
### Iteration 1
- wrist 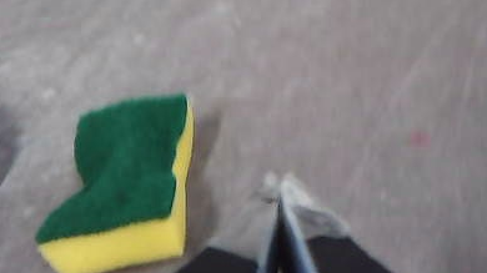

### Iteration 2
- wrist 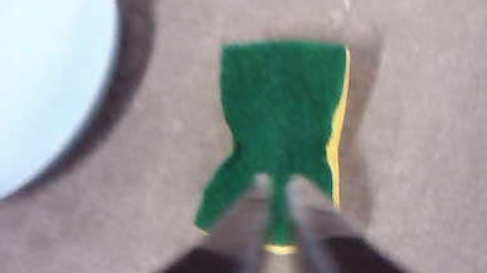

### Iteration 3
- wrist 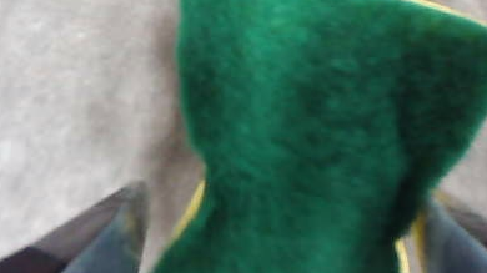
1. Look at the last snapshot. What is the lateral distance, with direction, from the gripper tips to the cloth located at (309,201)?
Right 0.6 cm
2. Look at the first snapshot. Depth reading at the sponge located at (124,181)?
28.1 cm
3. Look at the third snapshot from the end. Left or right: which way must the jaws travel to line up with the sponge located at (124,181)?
Left
